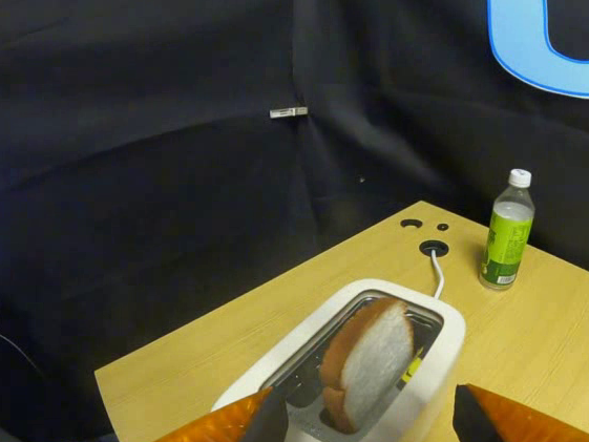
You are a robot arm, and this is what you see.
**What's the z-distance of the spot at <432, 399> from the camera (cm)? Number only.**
18.4

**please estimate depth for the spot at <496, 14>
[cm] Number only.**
43.4

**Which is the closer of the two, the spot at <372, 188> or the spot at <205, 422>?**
spot at <205, 422>

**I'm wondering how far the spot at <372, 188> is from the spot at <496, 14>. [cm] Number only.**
60.9

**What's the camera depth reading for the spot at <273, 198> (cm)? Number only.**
93.9

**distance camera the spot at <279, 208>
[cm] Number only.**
96.0

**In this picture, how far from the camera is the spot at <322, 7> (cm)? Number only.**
73.5

